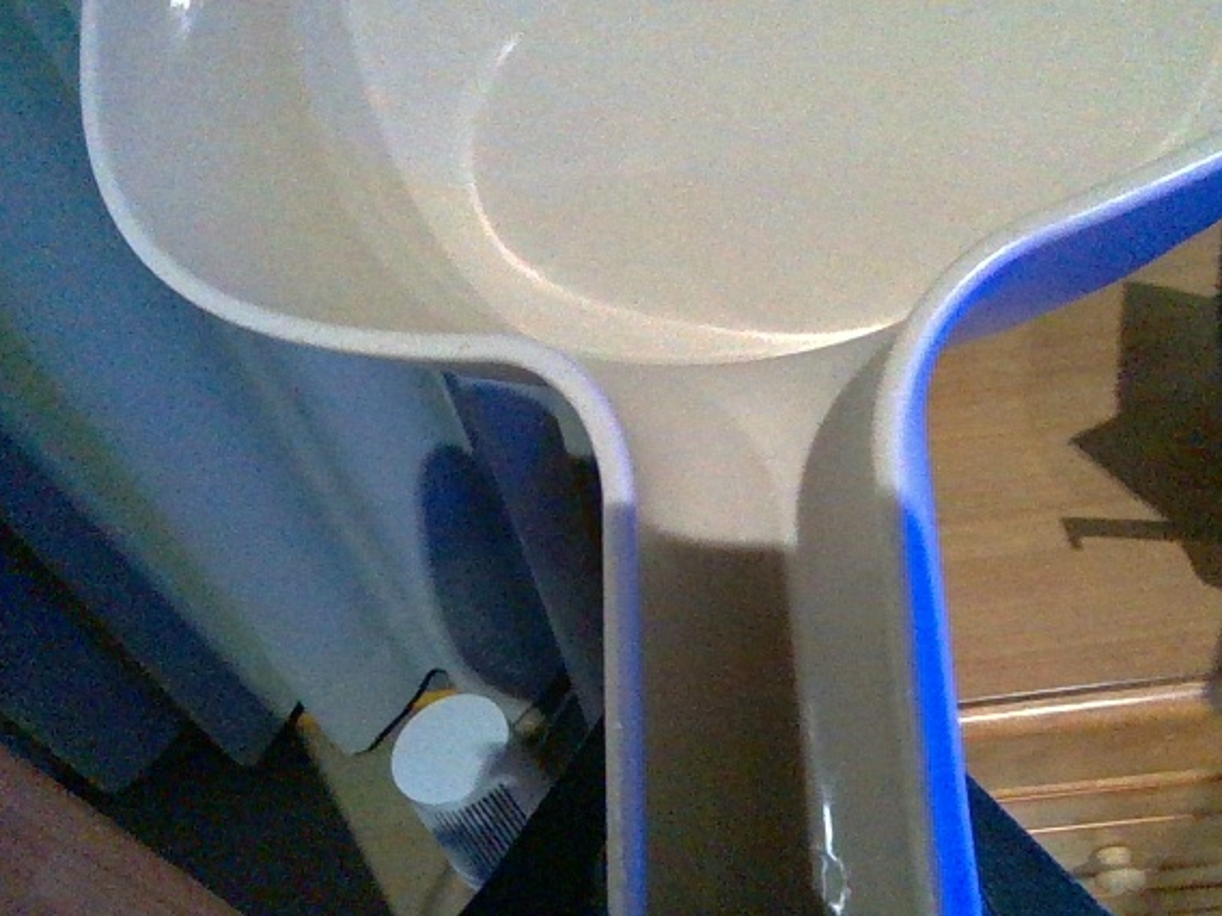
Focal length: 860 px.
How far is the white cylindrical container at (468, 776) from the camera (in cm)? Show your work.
Actual size ≈ 10.4 cm
Opposite edges: (422, 818), (523, 747)
Size in the image = √((523 − 422)² + (818 − 747)²) = 123 px
Distance from the camera = focal length × actual size ÷ size in the image = 860 × 10.4 ÷ 123 = 72.7 cm
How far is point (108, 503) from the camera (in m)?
0.708
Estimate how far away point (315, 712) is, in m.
0.884
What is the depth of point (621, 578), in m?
0.073
